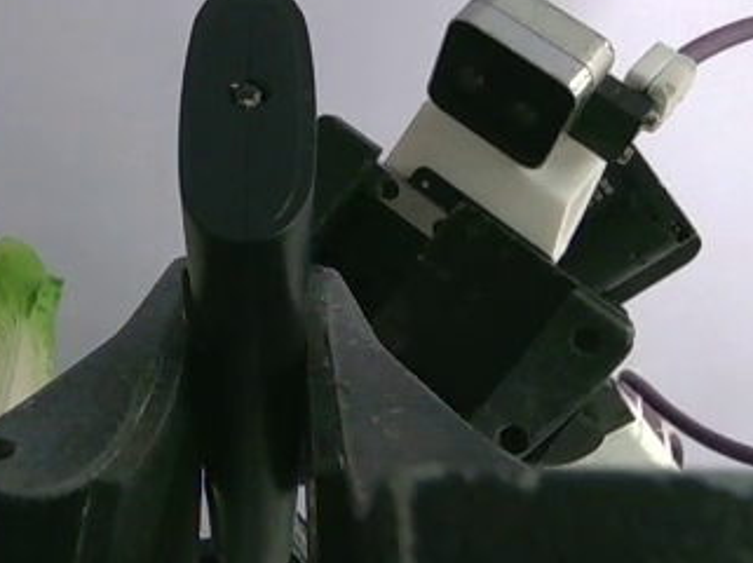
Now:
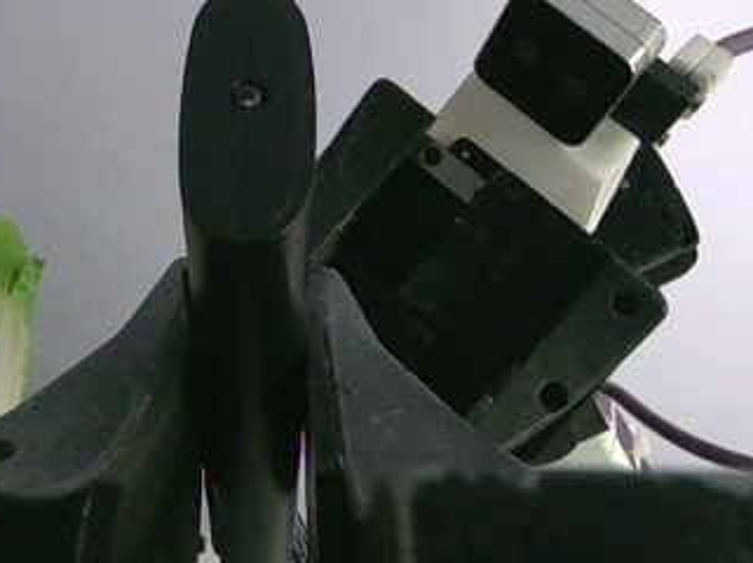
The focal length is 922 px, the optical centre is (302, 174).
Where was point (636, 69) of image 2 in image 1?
moved
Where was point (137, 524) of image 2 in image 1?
on the gripper
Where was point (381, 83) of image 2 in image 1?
moved
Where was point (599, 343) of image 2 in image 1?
moved
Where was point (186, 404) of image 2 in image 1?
on the gripper
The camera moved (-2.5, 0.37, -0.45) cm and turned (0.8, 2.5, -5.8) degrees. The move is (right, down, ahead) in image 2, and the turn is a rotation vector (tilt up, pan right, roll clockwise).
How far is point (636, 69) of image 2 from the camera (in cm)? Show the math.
Same point in image 1: it moved, so can't triangulate
Estimated depth ≈ 25.0 cm
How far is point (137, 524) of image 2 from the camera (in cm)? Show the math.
Same point in image 1: it moves with the camera, so can't triangulate
Estimated depth ≈ 6.9 cm
